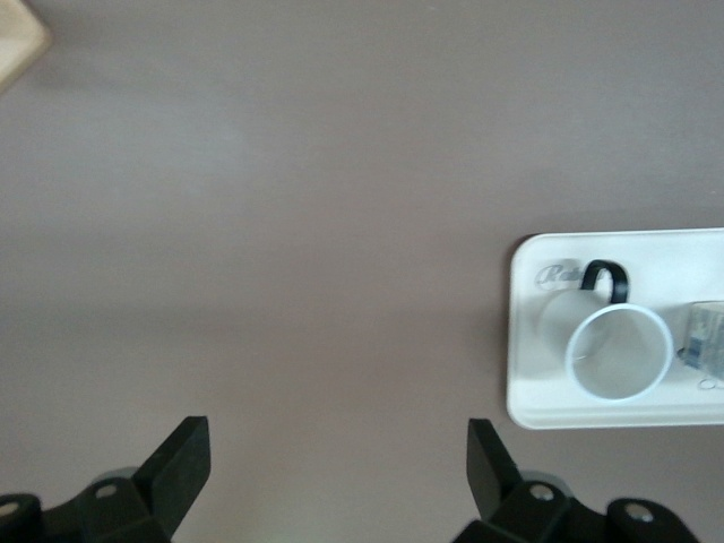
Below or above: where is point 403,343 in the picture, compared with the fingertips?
above
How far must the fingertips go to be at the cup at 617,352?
40 cm
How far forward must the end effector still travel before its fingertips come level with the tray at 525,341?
31 cm
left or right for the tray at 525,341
right
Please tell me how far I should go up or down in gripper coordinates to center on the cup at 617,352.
down by 4 cm
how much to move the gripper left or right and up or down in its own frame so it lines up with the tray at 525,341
right by 18 cm; down by 4 cm
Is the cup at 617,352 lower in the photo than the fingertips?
no
